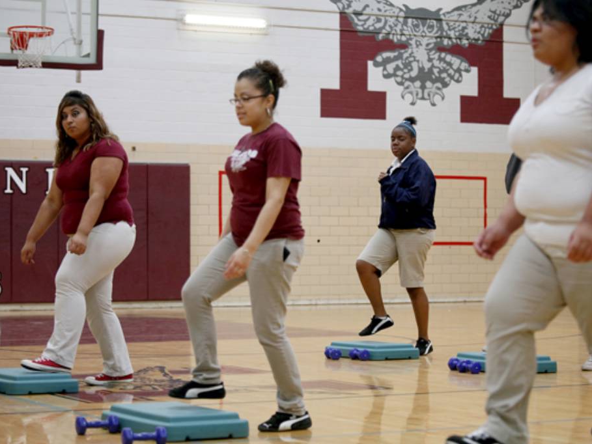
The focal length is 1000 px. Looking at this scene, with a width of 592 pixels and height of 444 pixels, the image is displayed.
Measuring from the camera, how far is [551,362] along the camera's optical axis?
7.46 meters

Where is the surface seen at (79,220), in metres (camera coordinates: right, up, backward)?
(-1.35, 0.01, -6.23)

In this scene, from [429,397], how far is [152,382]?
5.92 feet

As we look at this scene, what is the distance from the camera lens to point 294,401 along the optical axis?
4770mm

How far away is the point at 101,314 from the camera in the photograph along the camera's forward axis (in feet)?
20.7

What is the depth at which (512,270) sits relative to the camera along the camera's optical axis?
3.38 meters

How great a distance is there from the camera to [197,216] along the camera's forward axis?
50.9 feet

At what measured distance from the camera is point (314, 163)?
16127 mm

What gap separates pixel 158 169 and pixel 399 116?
4.23 m

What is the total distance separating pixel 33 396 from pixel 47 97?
9433mm

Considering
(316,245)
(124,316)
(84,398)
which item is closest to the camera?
(84,398)

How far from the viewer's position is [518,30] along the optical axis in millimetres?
17522

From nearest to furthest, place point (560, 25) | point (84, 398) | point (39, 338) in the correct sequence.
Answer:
point (560, 25)
point (84, 398)
point (39, 338)

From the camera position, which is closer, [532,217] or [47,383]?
[532,217]

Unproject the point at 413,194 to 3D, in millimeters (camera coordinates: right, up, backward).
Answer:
(978, 225, -8349)

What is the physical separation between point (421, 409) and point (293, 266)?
1394mm

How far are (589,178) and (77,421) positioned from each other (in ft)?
8.41

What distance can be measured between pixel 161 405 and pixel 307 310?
1044 centimetres

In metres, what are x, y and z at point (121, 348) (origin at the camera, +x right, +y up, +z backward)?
(-1.12, -0.82, -6.43)

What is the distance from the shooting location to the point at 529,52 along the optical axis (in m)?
17.6

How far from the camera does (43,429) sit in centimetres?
475

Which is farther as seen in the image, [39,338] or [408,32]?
[408,32]
